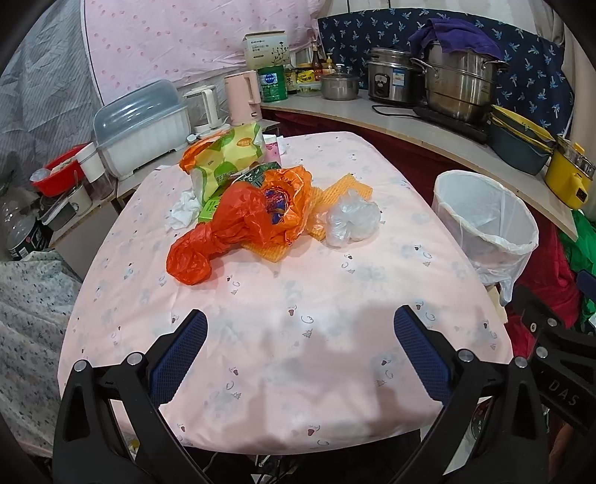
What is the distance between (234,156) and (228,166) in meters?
0.020

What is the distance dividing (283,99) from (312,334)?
1.075m

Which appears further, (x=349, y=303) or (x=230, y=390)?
(x=349, y=303)

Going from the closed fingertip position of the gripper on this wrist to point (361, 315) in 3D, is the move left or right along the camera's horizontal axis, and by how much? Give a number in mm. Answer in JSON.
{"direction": "right", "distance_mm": 66}

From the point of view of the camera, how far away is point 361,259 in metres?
0.283

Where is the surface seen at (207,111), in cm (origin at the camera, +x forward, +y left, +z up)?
(75.4, 36.2, 51.4)

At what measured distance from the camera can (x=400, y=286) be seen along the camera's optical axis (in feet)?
0.807

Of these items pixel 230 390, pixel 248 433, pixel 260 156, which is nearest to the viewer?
pixel 248 433

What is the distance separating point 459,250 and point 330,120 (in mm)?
624

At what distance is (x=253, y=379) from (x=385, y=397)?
12.7 cm

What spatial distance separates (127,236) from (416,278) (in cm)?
52.7

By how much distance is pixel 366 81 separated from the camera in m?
1.074

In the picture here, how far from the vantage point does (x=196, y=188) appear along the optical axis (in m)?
0.377

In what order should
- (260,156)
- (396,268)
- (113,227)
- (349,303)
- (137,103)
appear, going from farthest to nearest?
1. (137,103)
2. (113,227)
3. (260,156)
4. (396,268)
5. (349,303)

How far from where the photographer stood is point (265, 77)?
2.797ft

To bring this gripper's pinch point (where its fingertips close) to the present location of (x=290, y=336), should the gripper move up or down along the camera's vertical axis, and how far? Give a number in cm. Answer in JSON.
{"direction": "down", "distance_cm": 6.2}

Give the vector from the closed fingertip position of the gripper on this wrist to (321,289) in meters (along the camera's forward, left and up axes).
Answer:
(0.127, -0.026, -0.020)

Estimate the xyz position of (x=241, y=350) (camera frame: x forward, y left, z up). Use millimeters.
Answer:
(213, 59, -113)

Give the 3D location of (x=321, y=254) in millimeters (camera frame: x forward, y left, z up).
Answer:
(297, -29, -17)

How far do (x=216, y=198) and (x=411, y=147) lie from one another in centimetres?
52.8

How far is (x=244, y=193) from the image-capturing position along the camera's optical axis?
257mm

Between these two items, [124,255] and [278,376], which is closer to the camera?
[278,376]

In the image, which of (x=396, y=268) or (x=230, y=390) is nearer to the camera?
(x=230, y=390)

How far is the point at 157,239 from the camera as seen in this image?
1.184 feet

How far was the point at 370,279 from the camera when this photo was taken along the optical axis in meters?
0.259

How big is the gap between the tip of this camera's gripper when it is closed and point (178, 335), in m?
0.072

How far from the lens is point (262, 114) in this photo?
0.976 metres
